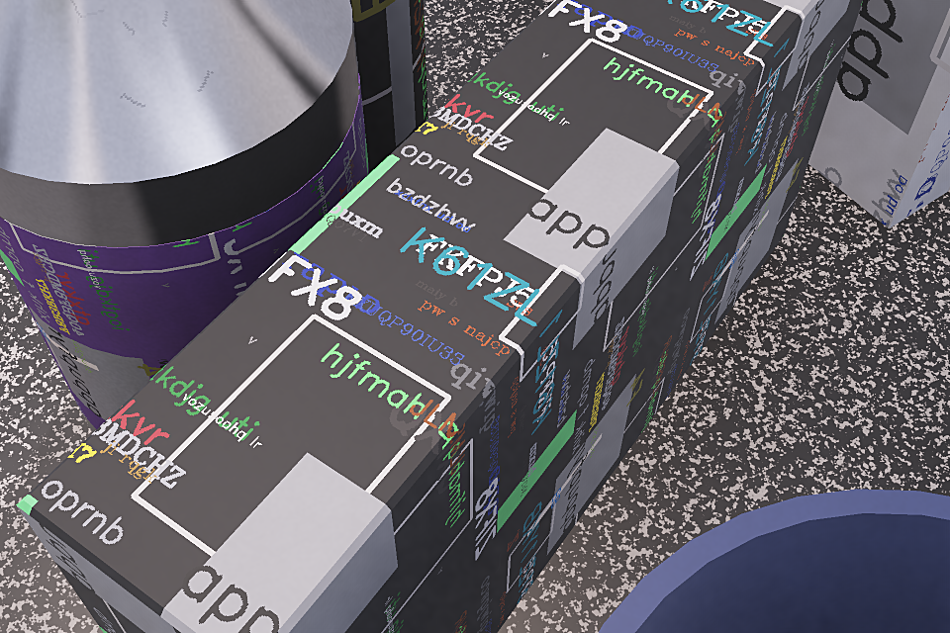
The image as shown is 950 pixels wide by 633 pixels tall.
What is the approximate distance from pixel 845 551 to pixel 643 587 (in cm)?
2.7

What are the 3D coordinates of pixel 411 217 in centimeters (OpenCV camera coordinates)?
(-0.9, -1.4, 15.7)

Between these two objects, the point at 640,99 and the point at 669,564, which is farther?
the point at 640,99

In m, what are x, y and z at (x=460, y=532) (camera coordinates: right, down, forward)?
(-0.002, 0.031, 0.159)

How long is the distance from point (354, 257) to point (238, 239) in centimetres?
2.7

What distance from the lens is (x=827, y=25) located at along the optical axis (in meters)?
0.203

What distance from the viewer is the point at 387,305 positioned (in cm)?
14.7

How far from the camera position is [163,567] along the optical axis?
0.410 ft

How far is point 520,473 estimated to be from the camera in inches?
6.73

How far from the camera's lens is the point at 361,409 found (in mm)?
138

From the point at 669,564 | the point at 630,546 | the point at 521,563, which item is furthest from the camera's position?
the point at 630,546

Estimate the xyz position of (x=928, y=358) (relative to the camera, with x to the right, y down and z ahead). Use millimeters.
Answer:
(102, 9, 253)

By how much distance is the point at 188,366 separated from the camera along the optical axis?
0.464 feet

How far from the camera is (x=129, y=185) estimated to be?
0.511 feet

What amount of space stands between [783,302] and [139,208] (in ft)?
0.519

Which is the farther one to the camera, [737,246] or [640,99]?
[737,246]

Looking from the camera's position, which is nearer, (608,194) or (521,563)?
(608,194)

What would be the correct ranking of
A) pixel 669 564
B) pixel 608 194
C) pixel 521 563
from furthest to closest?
1. pixel 521 563
2. pixel 608 194
3. pixel 669 564

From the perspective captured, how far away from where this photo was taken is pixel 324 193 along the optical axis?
179 mm

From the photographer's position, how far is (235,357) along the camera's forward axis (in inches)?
5.60

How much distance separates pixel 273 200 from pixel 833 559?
0.309 ft

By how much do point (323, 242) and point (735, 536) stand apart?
0.223ft

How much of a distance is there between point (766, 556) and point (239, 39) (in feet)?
0.321
